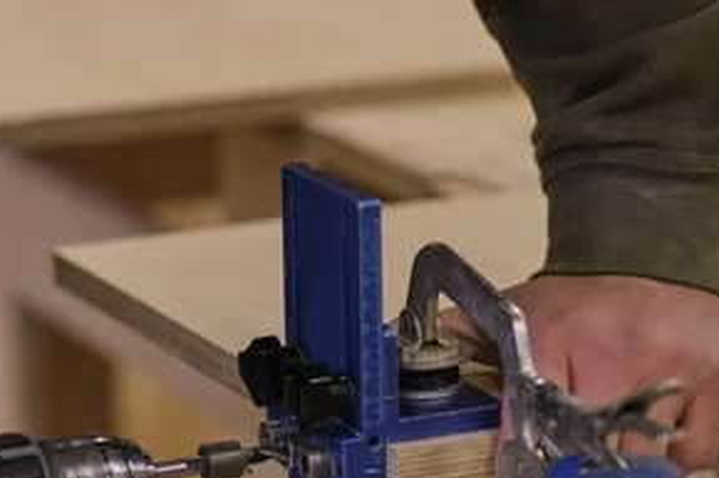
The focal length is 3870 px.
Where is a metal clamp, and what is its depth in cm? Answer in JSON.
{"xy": [534, 444], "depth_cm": 158.0}
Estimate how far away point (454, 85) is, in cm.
237.5
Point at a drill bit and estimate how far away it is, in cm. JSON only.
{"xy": [211, 461], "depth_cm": 163.1}
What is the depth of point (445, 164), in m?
2.163
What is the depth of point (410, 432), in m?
1.612
